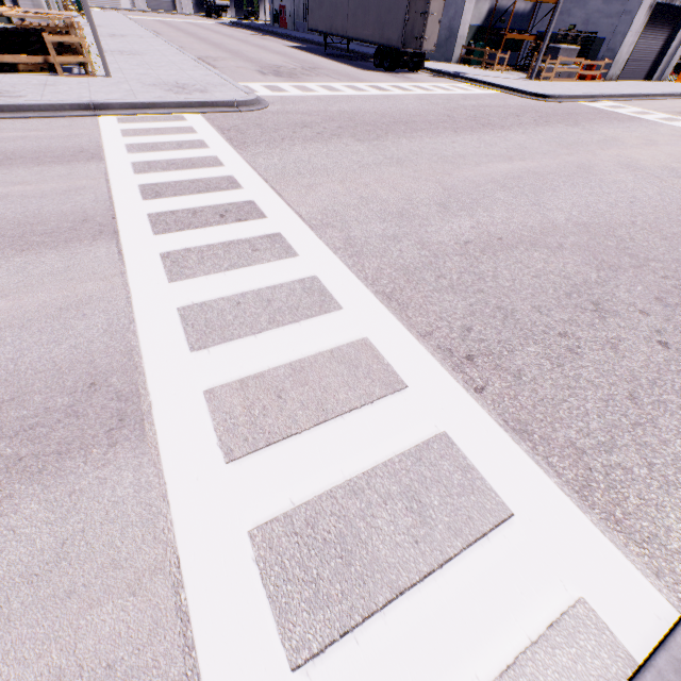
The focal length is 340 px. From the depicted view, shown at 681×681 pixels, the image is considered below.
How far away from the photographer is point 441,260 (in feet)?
17.8

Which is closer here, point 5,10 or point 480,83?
point 5,10

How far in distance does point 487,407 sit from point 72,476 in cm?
367

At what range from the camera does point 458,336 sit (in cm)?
414

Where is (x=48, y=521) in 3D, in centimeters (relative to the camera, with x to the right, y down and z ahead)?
(-207, 129, 242)

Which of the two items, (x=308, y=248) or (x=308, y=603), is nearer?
(x=308, y=603)

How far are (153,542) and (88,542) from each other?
0.43 m

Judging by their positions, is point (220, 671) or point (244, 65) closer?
point (220, 671)

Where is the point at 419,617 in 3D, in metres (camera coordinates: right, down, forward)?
(0.51, 1.77, 2.18)

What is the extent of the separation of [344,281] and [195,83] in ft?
45.7

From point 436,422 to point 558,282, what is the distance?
353 cm

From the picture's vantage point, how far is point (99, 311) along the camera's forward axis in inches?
158

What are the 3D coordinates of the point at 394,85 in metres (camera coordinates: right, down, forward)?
(2.92, -13.86, 18.52)

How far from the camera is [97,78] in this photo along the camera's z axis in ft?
42.0

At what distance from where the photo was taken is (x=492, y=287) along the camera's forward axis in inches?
196

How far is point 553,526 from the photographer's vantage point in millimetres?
2639

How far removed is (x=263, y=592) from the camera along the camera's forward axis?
2217 millimetres

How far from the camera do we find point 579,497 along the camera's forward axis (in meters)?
2.82

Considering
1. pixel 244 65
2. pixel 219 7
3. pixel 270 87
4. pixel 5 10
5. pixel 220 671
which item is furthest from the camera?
pixel 219 7

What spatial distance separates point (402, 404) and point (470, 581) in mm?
1472

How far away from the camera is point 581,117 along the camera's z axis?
15.5 m

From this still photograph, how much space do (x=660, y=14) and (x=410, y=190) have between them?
112 feet

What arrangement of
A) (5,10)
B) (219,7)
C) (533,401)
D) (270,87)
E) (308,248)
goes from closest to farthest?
1. (533,401)
2. (308,248)
3. (5,10)
4. (270,87)
5. (219,7)
